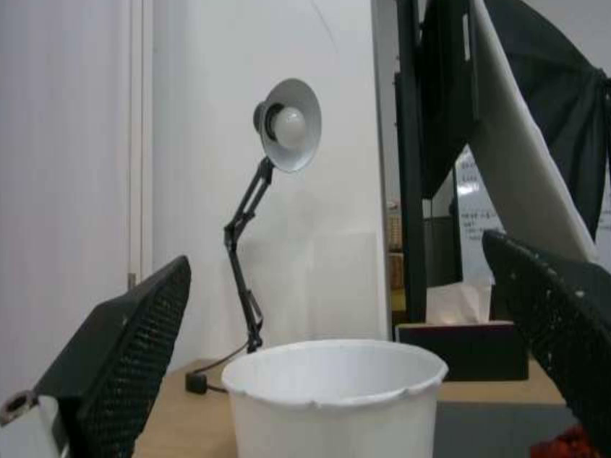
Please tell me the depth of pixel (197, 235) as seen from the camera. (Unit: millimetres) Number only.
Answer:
978
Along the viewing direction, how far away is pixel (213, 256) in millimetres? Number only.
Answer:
971
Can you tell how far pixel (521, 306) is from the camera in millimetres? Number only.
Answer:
95
